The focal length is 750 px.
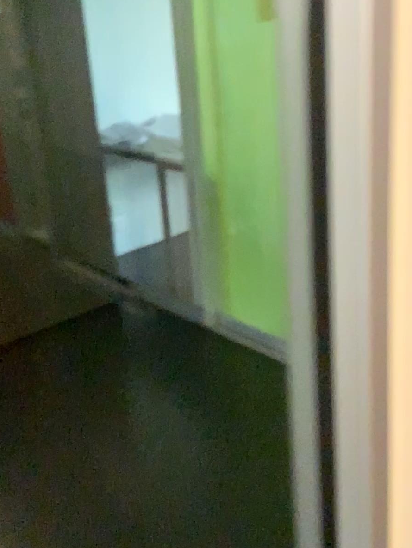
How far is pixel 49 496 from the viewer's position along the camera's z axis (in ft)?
8.01

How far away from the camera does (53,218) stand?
3.46 meters

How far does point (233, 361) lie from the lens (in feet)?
10.5

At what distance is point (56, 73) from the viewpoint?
3271 millimetres

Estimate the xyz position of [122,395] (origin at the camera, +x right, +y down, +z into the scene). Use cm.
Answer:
(-33, 48, 300)

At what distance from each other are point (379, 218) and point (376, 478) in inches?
9.6

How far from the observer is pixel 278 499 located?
2.35m

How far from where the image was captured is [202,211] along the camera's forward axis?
132 inches

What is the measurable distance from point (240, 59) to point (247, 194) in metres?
0.55

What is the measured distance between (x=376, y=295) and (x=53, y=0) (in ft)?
9.69

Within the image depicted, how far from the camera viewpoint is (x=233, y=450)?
2.61m

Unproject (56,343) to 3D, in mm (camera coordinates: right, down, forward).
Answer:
(-684, 317, 3438)

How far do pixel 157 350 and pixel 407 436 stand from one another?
266cm

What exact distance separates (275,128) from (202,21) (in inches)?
23.8

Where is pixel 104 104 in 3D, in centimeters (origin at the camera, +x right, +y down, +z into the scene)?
(-58, -97, 420)

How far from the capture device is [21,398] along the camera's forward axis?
301cm

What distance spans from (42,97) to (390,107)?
115 inches

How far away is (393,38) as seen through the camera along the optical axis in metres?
0.54
